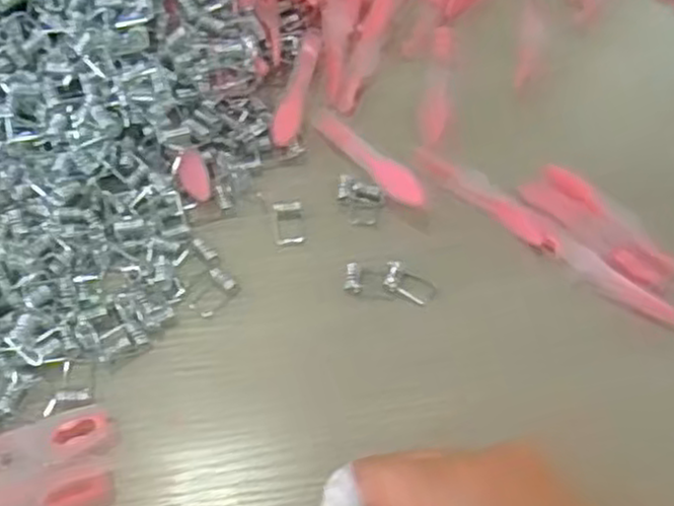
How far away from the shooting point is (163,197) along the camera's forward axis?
14.32 inches

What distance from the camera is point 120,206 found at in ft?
1.184

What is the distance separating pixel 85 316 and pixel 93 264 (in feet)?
0.094

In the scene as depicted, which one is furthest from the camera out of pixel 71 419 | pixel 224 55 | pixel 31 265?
pixel 224 55

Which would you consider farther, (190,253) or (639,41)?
(639,41)

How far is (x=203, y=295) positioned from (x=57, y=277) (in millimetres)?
67

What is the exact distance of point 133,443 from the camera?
0.322 metres

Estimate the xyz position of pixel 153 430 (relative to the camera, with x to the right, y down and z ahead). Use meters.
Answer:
(-0.081, 0.078, 0.327)

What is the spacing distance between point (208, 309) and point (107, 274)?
0.050 m

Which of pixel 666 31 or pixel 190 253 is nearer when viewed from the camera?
pixel 190 253

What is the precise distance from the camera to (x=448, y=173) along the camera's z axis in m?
0.378

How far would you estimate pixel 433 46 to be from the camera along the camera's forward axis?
1.402 feet

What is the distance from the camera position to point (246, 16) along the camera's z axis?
15.53 inches

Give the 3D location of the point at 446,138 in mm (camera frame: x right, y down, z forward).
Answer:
(55, -58, 392)

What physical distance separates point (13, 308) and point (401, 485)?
194 mm

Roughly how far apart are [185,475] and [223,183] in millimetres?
141

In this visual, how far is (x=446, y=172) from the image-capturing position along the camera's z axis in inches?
14.87

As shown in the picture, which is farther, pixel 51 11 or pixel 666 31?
pixel 666 31

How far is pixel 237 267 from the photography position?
35.8 centimetres

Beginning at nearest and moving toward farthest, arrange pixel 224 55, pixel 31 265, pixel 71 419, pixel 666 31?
1. pixel 71 419
2. pixel 31 265
3. pixel 224 55
4. pixel 666 31

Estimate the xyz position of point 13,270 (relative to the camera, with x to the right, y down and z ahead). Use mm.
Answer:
(-148, 8, 338)

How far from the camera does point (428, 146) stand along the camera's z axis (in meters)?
0.390

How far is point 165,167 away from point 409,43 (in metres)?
0.158
